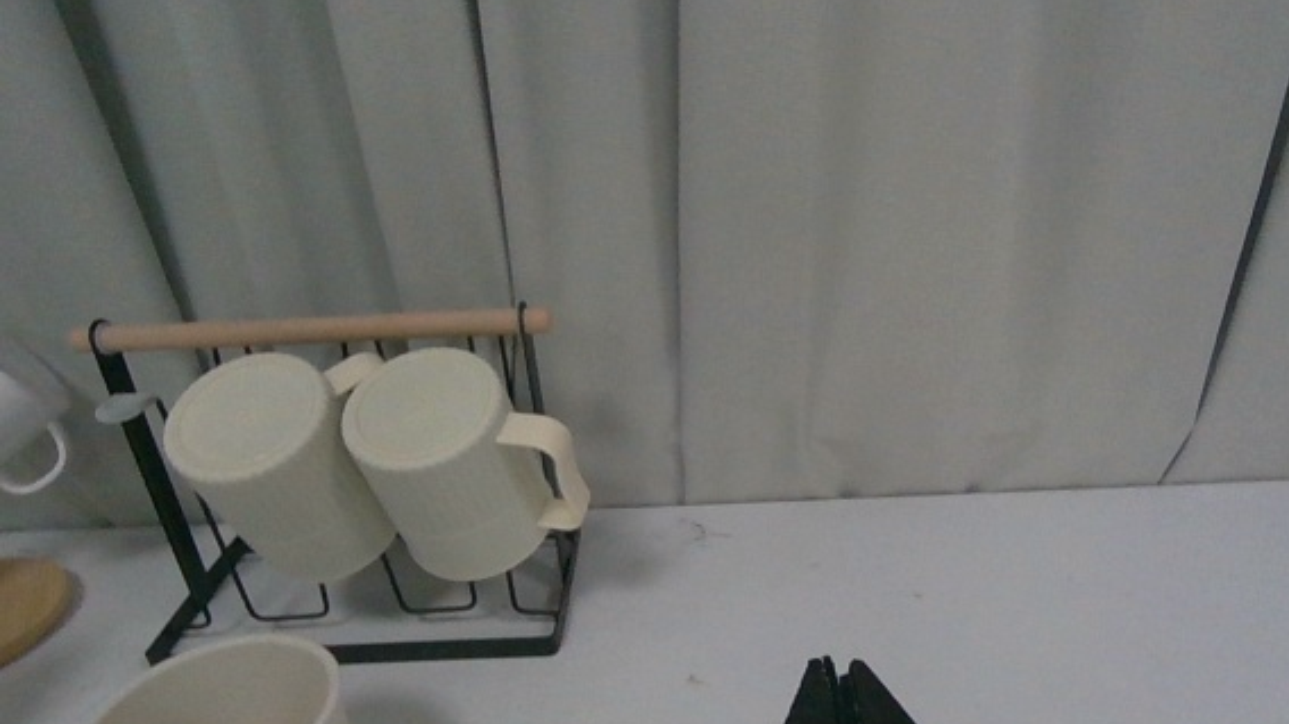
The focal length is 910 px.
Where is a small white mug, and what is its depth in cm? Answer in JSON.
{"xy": [255, 441], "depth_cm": 40.0}
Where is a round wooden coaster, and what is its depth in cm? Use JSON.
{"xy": [37, 588], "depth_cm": 54.2}
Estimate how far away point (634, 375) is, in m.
0.56
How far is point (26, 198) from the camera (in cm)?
47.7
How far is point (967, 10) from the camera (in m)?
0.45
